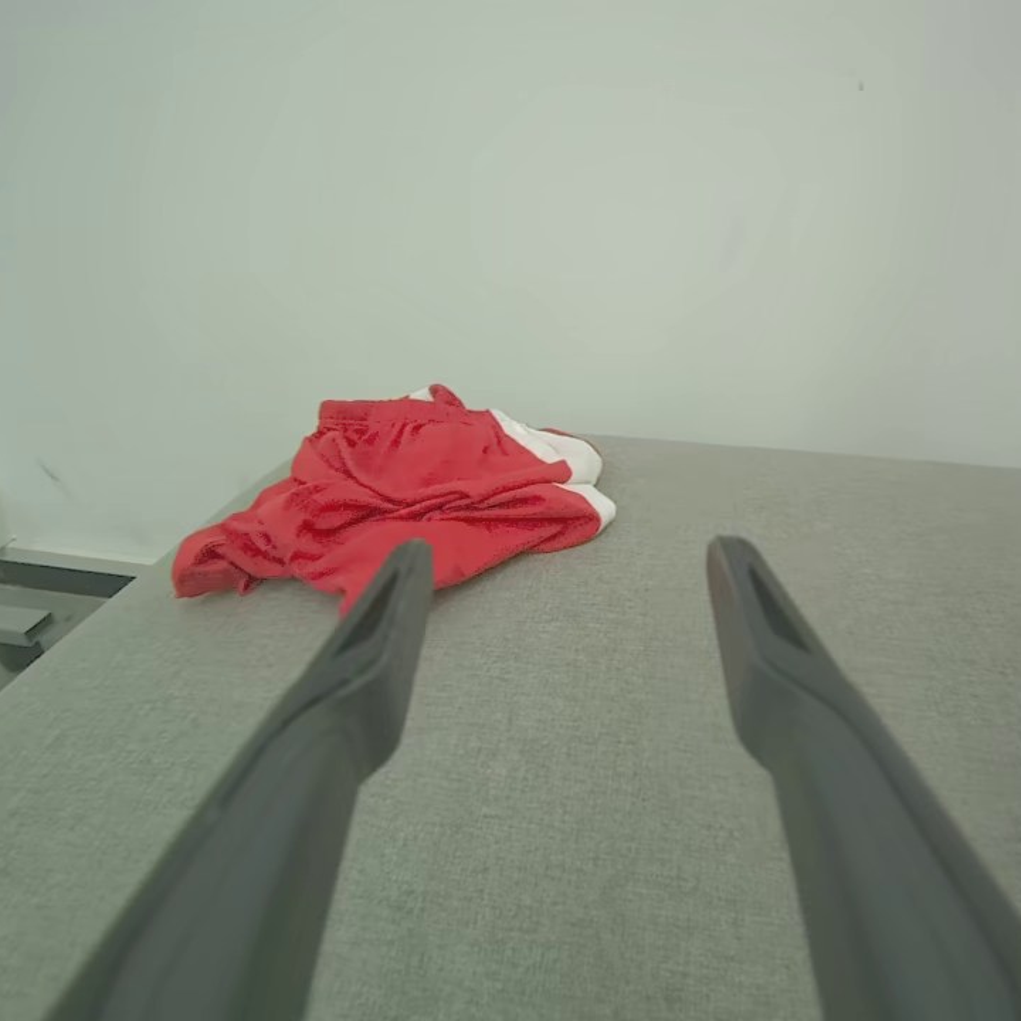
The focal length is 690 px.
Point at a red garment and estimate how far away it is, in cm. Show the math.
Location: (426, 470)
Edge pixels: (182, 546), (585, 442)
Apparent size = sqrt((585 - 182)^2 + (546 - 442)^2) = 416 px
Actual size ≈ 23.1 cm
Depth = focal length * actual size / apparent size = 690 * 23.1 / 416 = 38.3 cm
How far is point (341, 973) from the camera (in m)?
0.191
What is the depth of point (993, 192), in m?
0.539
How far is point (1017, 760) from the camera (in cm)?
24.1
